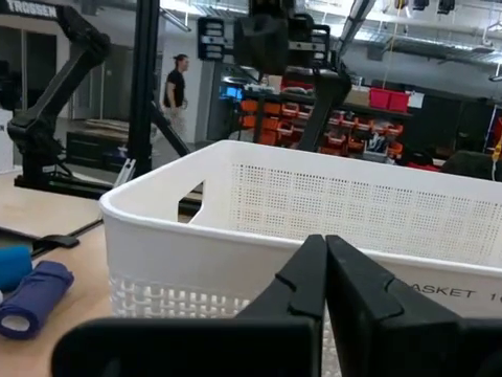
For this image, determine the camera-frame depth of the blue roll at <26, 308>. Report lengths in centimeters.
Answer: ~34.3 centimeters
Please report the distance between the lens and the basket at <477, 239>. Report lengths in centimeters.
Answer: ~40.6 centimeters
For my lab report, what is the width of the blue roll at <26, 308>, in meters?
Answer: ~0.043 meters
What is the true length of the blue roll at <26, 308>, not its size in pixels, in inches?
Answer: ~3.7 inches
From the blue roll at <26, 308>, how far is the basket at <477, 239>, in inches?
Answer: ~19.8 inches
